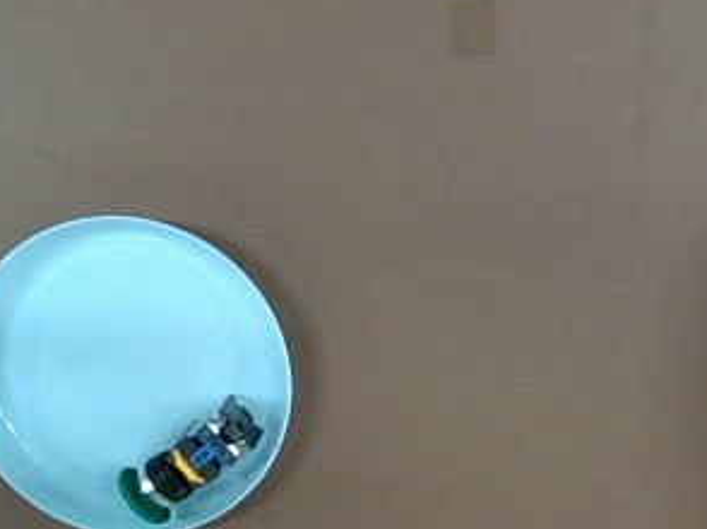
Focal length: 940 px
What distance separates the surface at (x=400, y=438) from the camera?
around 545mm

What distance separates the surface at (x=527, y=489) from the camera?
around 540mm

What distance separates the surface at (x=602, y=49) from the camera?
around 516mm

